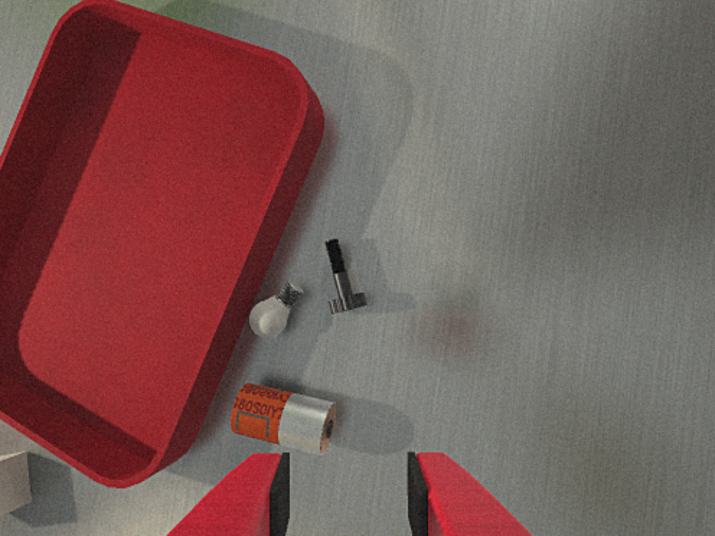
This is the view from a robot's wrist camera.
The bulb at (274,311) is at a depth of 0.303 m.
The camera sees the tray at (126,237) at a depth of 0.351 m.
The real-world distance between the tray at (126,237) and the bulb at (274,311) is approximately 0.144 m.
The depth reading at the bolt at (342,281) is 0.300 m.
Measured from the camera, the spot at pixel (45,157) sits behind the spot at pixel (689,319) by 0.090 m.
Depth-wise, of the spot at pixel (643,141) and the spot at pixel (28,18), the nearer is the spot at pixel (643,141).
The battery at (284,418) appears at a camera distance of 0.286 m.
